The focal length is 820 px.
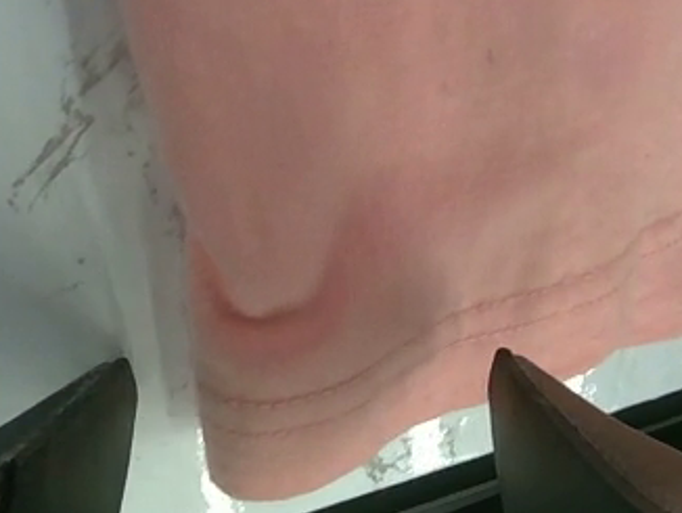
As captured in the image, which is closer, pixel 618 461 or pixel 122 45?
pixel 618 461

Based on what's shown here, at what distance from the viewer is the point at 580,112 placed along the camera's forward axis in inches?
5.98

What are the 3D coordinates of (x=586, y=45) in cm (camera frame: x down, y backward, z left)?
(-3.7, -14.7, -4.3)

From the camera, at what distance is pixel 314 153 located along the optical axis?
0.130 m

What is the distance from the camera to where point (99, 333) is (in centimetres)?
14.4

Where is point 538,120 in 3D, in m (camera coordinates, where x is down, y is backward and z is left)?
(-0.024, -0.148, -0.035)

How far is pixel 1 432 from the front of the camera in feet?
0.340

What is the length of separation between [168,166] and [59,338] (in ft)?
0.127

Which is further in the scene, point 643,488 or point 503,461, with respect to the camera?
point 503,461

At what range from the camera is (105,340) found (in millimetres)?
145

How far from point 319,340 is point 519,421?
3.6 cm

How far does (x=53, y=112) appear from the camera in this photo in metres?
0.122

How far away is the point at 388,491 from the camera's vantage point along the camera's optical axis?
20.1 centimetres

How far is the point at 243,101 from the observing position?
0.398ft

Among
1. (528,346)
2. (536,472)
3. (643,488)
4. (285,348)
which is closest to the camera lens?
(643,488)

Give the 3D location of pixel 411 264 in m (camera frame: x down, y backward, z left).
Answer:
(0.002, -0.146, -0.012)

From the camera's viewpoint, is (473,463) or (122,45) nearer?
(122,45)

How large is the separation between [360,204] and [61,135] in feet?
0.160

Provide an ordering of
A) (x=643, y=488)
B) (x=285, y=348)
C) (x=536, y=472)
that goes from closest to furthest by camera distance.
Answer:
1. (x=643, y=488)
2. (x=536, y=472)
3. (x=285, y=348)

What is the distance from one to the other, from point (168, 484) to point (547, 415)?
0.089 meters

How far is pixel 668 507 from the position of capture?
0.266 ft

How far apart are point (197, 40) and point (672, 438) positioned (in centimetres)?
20.4
